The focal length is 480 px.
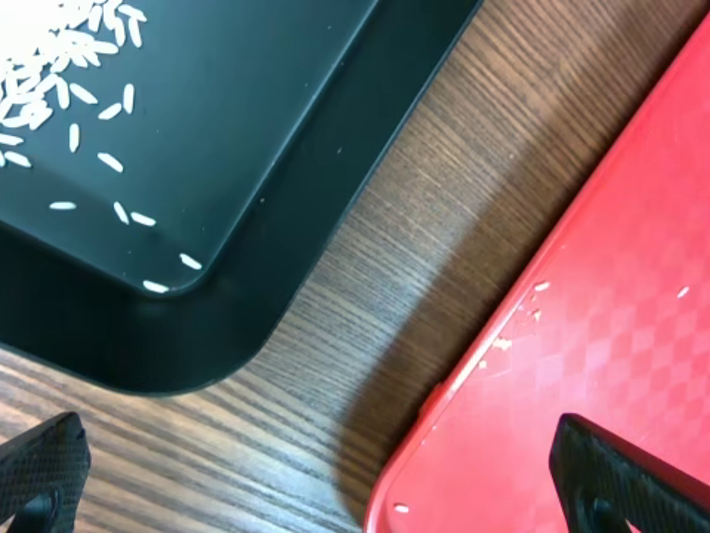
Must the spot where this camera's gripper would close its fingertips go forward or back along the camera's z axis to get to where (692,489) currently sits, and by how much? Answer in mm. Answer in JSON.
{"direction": "back", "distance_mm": 28}

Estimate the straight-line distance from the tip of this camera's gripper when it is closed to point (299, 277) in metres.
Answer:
0.034

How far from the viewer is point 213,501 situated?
162 mm

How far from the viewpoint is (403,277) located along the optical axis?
0.545ft

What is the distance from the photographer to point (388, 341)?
0.560 feet

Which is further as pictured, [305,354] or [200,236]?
[305,354]

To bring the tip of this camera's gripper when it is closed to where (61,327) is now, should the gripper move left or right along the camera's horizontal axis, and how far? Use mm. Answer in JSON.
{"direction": "left", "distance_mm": 59}

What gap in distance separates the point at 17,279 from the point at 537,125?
164 millimetres

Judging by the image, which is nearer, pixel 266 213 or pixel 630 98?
pixel 266 213

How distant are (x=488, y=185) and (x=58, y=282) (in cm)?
13.5

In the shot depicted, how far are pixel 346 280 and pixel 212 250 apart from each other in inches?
1.76

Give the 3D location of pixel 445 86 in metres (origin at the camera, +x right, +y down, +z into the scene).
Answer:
(0.029, -0.057, 0.154)

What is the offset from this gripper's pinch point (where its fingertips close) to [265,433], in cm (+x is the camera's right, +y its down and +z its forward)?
(-2.4, 2.3, 6.8)

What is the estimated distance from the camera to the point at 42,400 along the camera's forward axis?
134 millimetres

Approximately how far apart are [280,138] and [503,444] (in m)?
0.152

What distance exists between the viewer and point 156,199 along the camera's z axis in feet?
0.428

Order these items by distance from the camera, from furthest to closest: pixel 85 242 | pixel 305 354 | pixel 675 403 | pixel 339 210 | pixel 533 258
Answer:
pixel 675 403 → pixel 533 258 → pixel 305 354 → pixel 85 242 → pixel 339 210

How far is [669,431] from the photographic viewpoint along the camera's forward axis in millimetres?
241

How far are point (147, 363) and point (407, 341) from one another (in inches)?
3.66

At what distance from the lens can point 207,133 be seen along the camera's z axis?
0.131 m

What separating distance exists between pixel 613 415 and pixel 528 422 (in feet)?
0.156

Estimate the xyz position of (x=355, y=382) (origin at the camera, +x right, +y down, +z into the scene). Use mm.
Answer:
(0, 41, 170)

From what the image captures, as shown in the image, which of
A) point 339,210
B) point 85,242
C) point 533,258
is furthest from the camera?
point 533,258

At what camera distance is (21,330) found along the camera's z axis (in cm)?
9.5

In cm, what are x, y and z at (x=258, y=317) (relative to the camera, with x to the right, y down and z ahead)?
(-2.3, 1.2, 11.2)

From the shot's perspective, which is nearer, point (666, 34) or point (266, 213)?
point (266, 213)

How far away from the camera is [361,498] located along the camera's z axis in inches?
7.29
